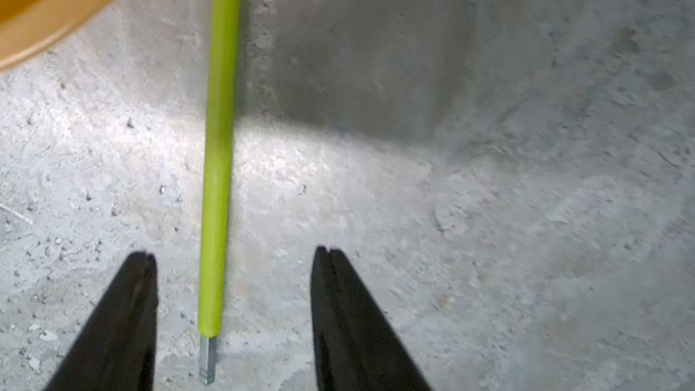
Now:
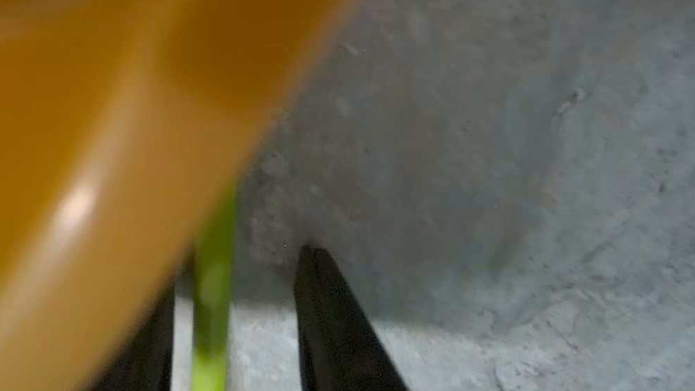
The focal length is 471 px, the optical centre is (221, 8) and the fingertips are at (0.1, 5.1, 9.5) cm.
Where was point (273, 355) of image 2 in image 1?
[263, 192]
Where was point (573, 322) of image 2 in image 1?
[493, 173]
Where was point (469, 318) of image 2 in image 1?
[412, 166]
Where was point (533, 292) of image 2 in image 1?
[460, 146]
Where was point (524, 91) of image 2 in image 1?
out of view
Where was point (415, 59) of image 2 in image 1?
out of view
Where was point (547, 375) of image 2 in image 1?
[474, 217]
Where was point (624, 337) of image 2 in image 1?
[534, 186]
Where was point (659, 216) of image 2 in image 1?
[553, 85]
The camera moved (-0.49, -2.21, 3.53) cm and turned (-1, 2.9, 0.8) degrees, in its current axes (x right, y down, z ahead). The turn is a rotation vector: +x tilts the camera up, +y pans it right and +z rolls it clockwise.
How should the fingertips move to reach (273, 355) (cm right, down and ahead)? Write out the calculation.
Match in image 1: (263, 192)
Lens distortion: small
With the camera's turn undone = (263, 192) rotated by (1, -2.9, -0.8) degrees = (241, 182)
Shift in y = 182 − 355 = -173 px
Pixels from centre = 182 − 8 = 174 px
Depth = (focal length × move down − pixels from centre × move ahead) / shift = (471 × (-2.21) − 174 × 3.53) / (-173) = (-1040.91 − 614.22) / (-173) = -1655.13 / (-173) = 9.6 cm
Right of the camera ≈ 1.0 cm
Down from the camera ≈ 6.6 cm
Offset = (right, down, depth) − fingertips = (1.0, 6.6, 9.6) − (0.1, 5.1, 9.5) = (0.9, 1.5, 0.1) cm
Between the fingers? maybe
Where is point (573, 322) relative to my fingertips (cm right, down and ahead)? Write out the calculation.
Match in image 1: (493, 173)
Lens distortion: small
With the camera's turn undone = (493, 173) rotated by (1, -2.9, -0.8) degrees = (463, 156)
Shift in y = 156 − 322 = -166 px
Pixels from centre = 156 − 8 = 148 px
Depth = (focal length × move down − pixels from centre × move ahead) / shift = (471 × (-2.21) − 148 × 3.53) / (-166) = (-1040.91 − 522.44) / (-166) = -1563.35 / (-166) = 9.4 cm
Right of the camera ≈ 7.0 cm
Down from the camera ≈ 5.9 cm
Offset = (right, down, depth) − fingertips = (7.0, 5.9, 9.4) − (0.1, 5.1, 9.5) = (6.9, 0.8, -0.1) cm
Between the fingers? no
